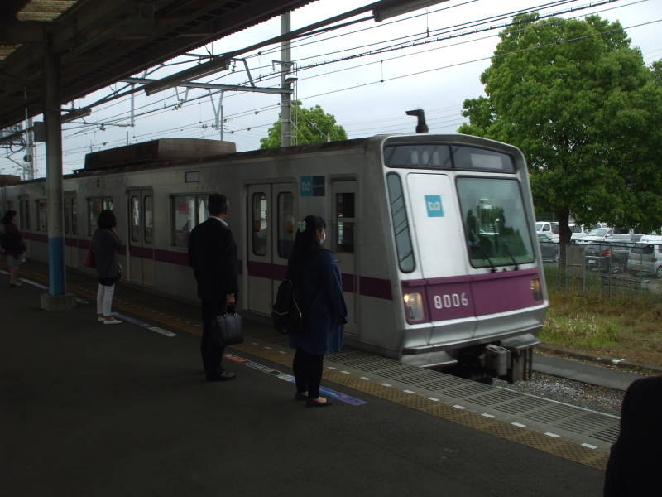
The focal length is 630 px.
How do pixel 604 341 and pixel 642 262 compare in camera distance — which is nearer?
pixel 604 341

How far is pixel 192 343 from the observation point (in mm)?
7848

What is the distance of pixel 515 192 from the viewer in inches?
294

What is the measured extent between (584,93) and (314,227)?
13804 mm

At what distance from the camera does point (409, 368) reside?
251 inches

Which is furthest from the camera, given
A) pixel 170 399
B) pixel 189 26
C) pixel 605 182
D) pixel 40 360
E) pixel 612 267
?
pixel 605 182

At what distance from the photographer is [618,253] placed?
13266 mm

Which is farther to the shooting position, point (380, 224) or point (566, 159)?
point (566, 159)

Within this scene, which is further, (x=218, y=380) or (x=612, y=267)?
(x=612, y=267)

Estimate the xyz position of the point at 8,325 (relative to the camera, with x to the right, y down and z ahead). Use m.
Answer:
(-4.60, 1.10, 8.98)

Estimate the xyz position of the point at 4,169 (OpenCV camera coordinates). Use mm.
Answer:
(-29414, -7121, 56719)

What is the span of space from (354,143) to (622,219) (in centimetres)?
1206

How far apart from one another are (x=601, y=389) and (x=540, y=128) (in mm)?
10369

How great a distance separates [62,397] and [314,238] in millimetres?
2745

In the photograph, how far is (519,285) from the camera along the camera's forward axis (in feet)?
23.8

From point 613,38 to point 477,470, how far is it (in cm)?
1666

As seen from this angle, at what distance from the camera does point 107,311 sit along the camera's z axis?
30.0 ft

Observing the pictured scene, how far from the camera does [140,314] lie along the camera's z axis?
9852 millimetres

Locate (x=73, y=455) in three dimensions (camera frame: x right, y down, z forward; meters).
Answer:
(-1.79, 1.43, 4.36)

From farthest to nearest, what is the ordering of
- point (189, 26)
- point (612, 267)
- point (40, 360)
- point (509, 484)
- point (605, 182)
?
1. point (605, 182)
2. point (612, 267)
3. point (189, 26)
4. point (40, 360)
5. point (509, 484)

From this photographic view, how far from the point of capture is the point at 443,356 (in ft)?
21.7

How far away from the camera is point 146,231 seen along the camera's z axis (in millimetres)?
12039

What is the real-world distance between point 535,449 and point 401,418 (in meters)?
1.08
